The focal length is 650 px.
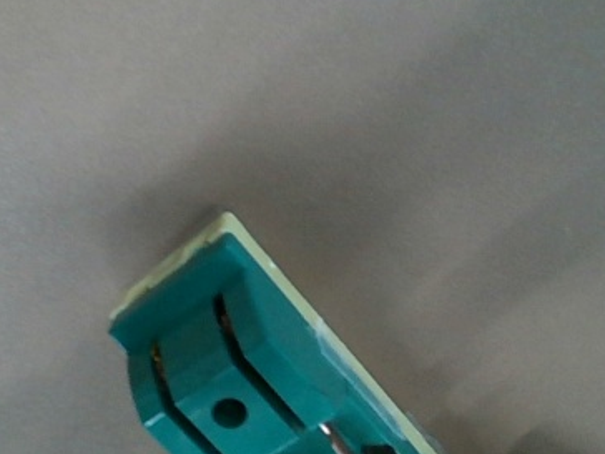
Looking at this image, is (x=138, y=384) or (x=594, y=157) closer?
(x=138, y=384)

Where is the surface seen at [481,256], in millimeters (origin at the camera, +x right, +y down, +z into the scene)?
(51, 9, 196)

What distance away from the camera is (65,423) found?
204mm

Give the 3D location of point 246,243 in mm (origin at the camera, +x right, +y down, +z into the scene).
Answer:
(-16, 5, 179)

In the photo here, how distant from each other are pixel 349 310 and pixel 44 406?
0.341 ft

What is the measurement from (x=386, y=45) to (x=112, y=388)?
0.435 feet

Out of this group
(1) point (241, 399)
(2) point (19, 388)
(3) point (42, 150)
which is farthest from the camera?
(2) point (19, 388)

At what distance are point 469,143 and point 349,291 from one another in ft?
0.178

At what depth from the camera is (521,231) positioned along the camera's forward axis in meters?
0.194

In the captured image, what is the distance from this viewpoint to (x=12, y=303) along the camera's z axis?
0.190m

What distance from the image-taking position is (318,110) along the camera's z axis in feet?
0.585

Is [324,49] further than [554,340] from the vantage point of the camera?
No

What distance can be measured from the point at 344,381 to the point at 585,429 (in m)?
0.091

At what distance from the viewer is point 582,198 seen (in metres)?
0.192

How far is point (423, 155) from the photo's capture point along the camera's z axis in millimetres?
184

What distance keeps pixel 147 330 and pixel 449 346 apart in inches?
3.67

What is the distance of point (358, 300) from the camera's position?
0.197 m

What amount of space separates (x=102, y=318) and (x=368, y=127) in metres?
0.098

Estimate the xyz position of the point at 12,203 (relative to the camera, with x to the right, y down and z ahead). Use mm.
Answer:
(-85, -7, 180)

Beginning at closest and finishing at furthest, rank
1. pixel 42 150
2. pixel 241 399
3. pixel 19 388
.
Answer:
pixel 241 399
pixel 42 150
pixel 19 388

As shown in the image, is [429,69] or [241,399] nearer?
[241,399]

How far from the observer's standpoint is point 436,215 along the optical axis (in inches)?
7.50

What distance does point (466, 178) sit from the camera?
0.615 feet
